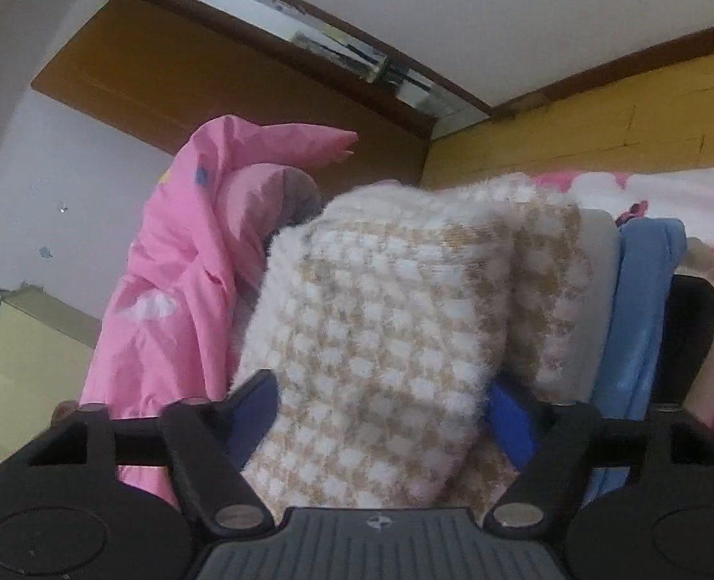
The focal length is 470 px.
Of pixel (147, 432) and pixel (43, 179), the one in front from the camera's view is pixel (147, 432).
Of pixel (573, 75) and pixel (409, 153), the camera is farther from pixel (409, 153).
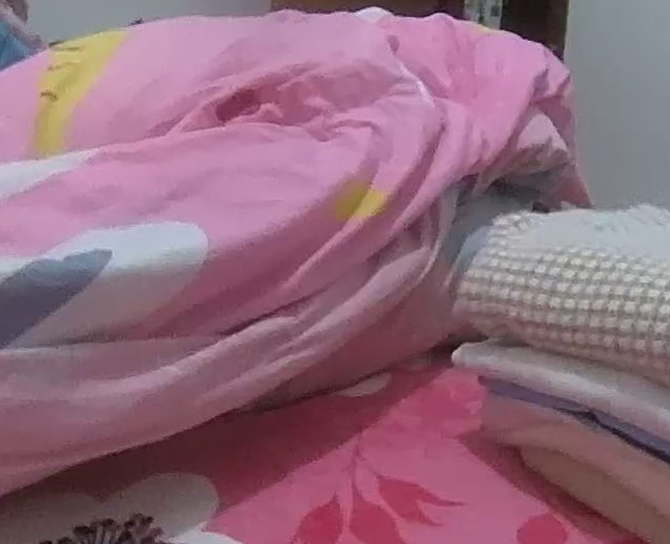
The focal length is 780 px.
Of pixel (387, 48) and pixel (410, 467), the one in front from the camera's view is pixel (410, 467).
Of pixel (98, 14) and pixel (21, 336), the camera is farther from pixel (98, 14).
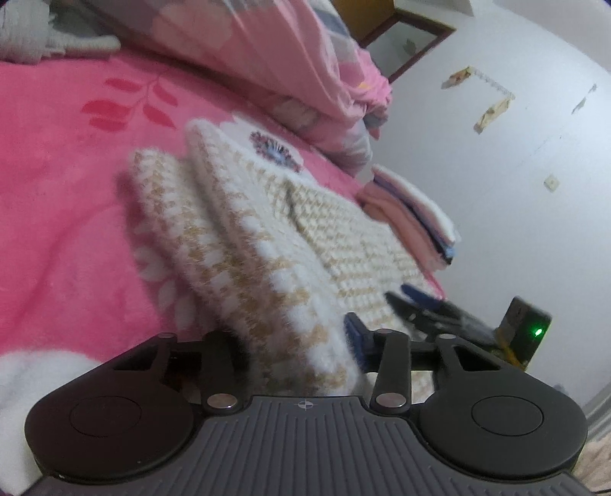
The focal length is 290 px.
Of pixel (352, 80) and pixel (108, 174), the one in front from the camera's view is pixel (108, 174).
Of pixel (458, 182) and pixel (500, 313), the camera is farther from pixel (458, 182).
